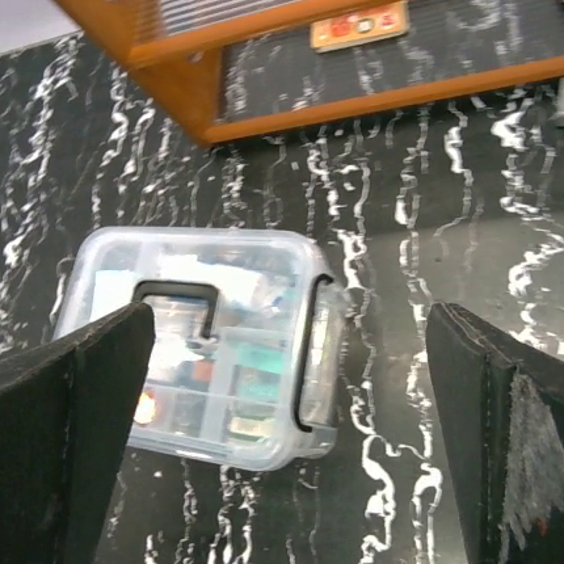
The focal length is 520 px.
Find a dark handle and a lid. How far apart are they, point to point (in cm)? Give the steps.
Dark handle: at (148, 287), depth ≈ 40.3 cm
Lid: at (232, 394), depth ≈ 35.6 cm
Gap in the image plane ≈ 10.2 cm
Depth gap = 40.3 − 35.6 = 4.7 cm
Straight-line distance = √(gap in the image plane² + depth gap²) = √(10.2² + 4.7²) = 11.2 cm
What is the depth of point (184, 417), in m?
0.36
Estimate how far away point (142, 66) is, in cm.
46.4
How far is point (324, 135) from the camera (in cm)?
56.3
